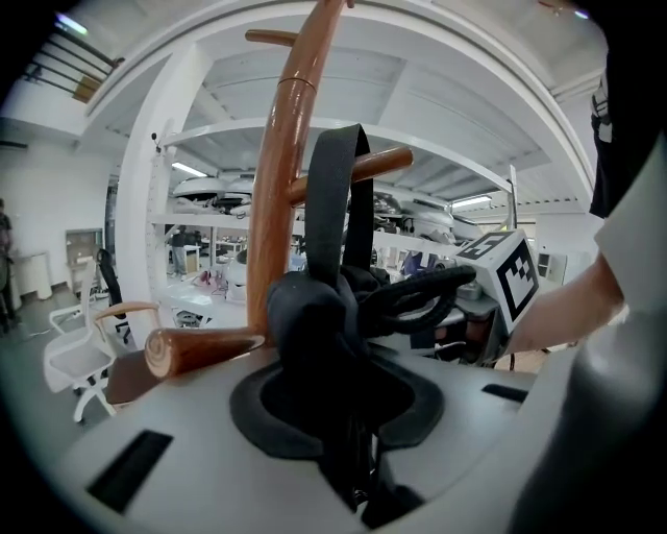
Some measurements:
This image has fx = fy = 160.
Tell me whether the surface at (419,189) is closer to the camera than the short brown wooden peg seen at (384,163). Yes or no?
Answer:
no
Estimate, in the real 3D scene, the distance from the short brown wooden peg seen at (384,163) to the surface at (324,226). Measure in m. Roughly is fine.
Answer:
0.06 m
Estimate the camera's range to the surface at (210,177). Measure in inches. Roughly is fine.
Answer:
27 in
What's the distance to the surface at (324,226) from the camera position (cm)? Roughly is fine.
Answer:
9 cm
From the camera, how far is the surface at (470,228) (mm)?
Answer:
774 mm
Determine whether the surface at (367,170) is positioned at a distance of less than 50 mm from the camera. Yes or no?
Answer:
no
